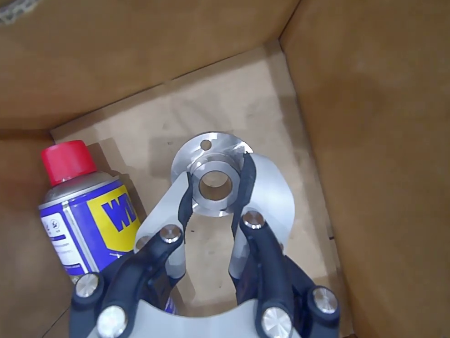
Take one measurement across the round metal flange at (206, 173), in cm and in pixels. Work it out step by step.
True size ~ 5.2 cm
Edges: (194, 212), (220, 132)
Size in the image = sqrt((220 - 194)**2 + (212 - 132)**2) = 84 px
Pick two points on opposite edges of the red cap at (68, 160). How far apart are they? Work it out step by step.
True size ~ 2.6 cm
Edges: (62, 142), (74, 177)
Size in the image = sqrt((74 - 62)**2 + (177 - 142)**2) = 37 px
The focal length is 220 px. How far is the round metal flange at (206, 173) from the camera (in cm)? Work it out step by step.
Distance from the camera = focal length * true size / size in the image = 220 * 5.2 / 84 = 13.6 cm
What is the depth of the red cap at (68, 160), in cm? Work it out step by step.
Distance from the camera = focal length * true size / size in the image = 220 * 2.6 / 37 = 15.5 cm
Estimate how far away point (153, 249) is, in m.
0.083
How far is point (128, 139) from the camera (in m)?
0.192
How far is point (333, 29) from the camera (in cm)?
9.5
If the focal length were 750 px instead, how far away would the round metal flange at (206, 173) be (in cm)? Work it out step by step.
Distance from the camera = focal length * true size / size in the image = 750 * 5.2 / 84 = 46.4 cm
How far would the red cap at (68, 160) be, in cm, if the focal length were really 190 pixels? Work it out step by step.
Distance from the camera = focal length * true size / size in the image = 190 * 2.6 / 37 = 13.4 cm
